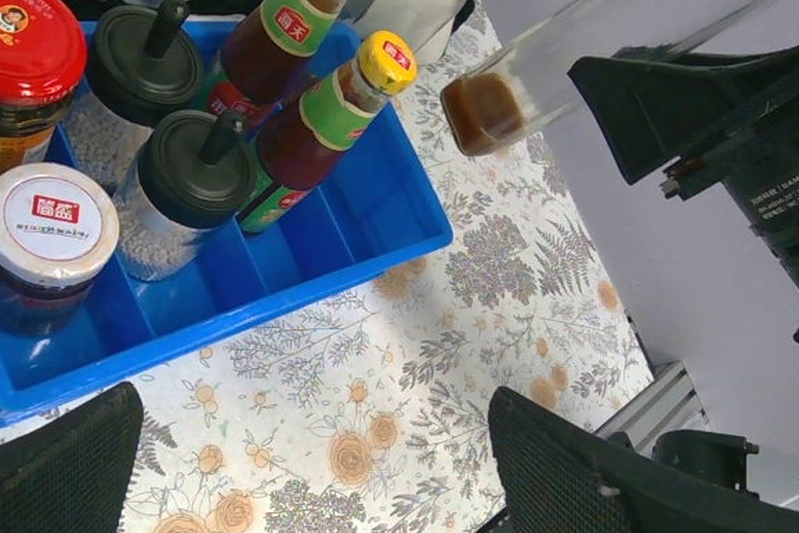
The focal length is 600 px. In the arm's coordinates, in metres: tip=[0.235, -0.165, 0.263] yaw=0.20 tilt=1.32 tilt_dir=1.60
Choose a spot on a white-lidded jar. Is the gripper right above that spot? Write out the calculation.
White-lidded jar: at (47, 244)
Spot straight below the gripper: (80, 491)
Gap right in the image ≈ -0.052 m
Gap up in the image ≈ 0.098 m
Image right, in the arm's axes = (cos(yaw), sin(yaw)) = (cos(0.20), sin(0.20)) = (0.980, 0.199)
Image up, in the arm's axes = (-sin(yaw), cos(yaw)) = (-0.199, 0.980)
Move = gap right · image right + gap up · image up = -0.052 · (0.980, 0.199) + 0.098 · (-0.199, 0.980) = (-0.070, 0.086) m
New position = tip + move = (0.235, -0.165) + (-0.070, 0.086) = (0.165, -0.079) m
Length of the move = √((-0.070)² + 0.086²) = 0.111 m
Lined up (within 0.02 m)? 0.111 ≥ 0.02, so no
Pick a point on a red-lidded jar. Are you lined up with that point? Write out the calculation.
Red-lidded jar: at (2, 42)
Spot straight below the gripper: (80, 491)
Gap right in the image ≈ -0.090 m
Gap up in the image ≈ 0.163 m
Image right, in the arm's axes = (cos(yaw), sin(yaw)) = (cos(0.20), sin(0.20)) = (0.980, 0.199)
Image up, in the arm's axes = (-sin(yaw), cos(yaw)) = (-0.199, 0.980)
Move = gap right · image right + gap up · image up = -0.090 · (0.980, 0.199) + 0.163 · (-0.199, 0.980) = (-0.121, 0.142) m
New position = tip + move = (0.235, -0.165) + (-0.121, 0.142) = (0.114, -0.023) m
Length of the move = √((-0.121)² + 0.142²) = 0.187 m
Lined up (within 0.02 m)? 0.187 ≥ 0.02, so no
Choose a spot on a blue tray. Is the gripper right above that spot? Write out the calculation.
Blue tray: at (368, 223)
Spot straight below the gripper: (80, 491)
Gap right in the image ≈ 0.200 m
Gap up in the image ≈ 0.236 m
Image right, in the arm's axes = (cos(yaw), sin(yaw)) = (cos(0.20), sin(0.20)) = (0.980, 0.199)
Image up, in the arm's axes = (-sin(yaw), cos(yaw)) = (-0.199, 0.980)
Move = gap right · image right + gap up · image up = 0.200 · (0.980, 0.199) + 0.236 · (-0.199, 0.980) = (0.149, 0.271) m
New position = tip + move = (0.235, -0.165) + (0.149, 0.271) = (0.384, 0.106) m
Length of the move = √(0.149² + 0.271²) = 0.309 m
Lined up (within 0.02 m)? 0.309 ≥ 0.02, so no
